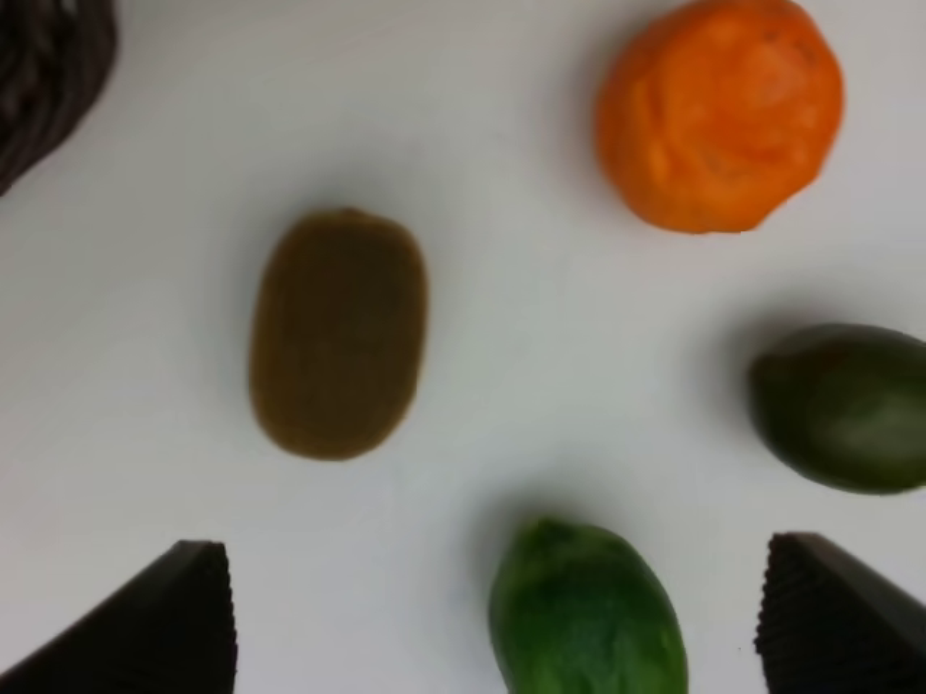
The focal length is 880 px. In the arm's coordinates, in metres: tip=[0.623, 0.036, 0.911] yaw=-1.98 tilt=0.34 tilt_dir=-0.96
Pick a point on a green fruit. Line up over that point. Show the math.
Green fruit: at (583, 622)
Spot straight below the gripper: (399, 408)
Error right in the picture ≈ 0.051 m
Error up in the picture ≈ -0.062 m
Picture right, in the arm's axes = (cos(yaw), sin(yaw)) = (cos(-1.98), sin(-1.98)) = (-0.398, -0.917)
Picture up, in the arm's axes = (-sin(yaw), cos(yaw)) = (0.917, -0.398)
Move = error right × picture right + error up × picture up = 0.051 × (-0.398, -0.917) + (-0.062) × (0.917, -0.398) = (-0.077, -0.022) m
New position = tip + move = (0.623, 0.036) + (-0.077, -0.022) = (0.546, 0.014) m
Distance to move = √((-0.077)² + (-0.022)²) = 0.080 m
Already lined up (within 0.02 m)? 0.080 ≥ 0.02, so no
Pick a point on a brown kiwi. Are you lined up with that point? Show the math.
Brown kiwi: at (342, 304)
Spot straight below the gripper: (399, 408)
Error right in the picture ≈ -0.015 m
Error up in the picture ≈ 0.030 m
Picture right, in the arm's axes = (cos(yaw), sin(yaw)) = (cos(-1.98), sin(-1.98)) = (-0.398, -0.917)
Picture up, in the arm's axes = (-sin(yaw), cos(yaw)) = (0.917, -0.398)
Move = error right × picture right + error up × picture up = -0.015 × (-0.398, -0.917) + 0.030 × (0.917, -0.398) = (0.033, 0.002) m
New position = tip + move = (0.623, 0.036) + (0.033, 0.002) = (0.656, 0.038) m
Distance to move = √(0.033² + 0.002²) = 0.033 m
Lined up (within 0.02 m)? 0.033 ≥ 0.02, so no
